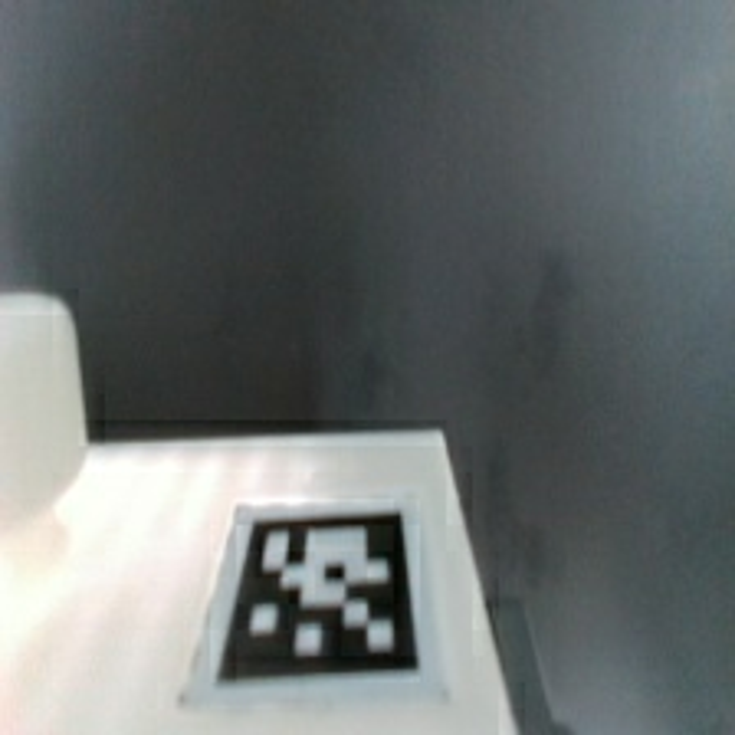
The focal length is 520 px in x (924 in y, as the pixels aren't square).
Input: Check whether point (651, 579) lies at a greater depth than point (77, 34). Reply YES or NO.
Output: YES
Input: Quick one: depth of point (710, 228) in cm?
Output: That's 10.2cm.
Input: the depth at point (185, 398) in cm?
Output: 10.6cm from the camera.
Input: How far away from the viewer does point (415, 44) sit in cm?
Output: It's 9.5cm away.
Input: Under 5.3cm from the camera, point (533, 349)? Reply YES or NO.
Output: NO
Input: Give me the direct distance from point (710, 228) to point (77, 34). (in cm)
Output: Looks like 12.1cm.
